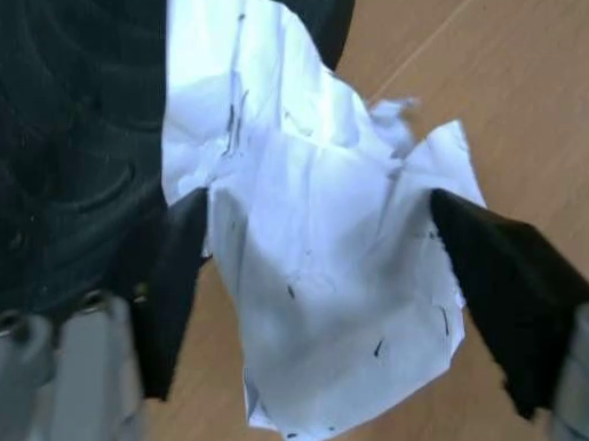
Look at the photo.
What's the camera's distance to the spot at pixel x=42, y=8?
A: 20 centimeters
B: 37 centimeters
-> A: 20 centimeters
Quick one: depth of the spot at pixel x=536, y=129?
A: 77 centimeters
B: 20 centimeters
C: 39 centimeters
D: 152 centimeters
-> B: 20 centimeters
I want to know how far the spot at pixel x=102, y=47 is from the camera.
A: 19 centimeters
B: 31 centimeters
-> A: 19 centimeters
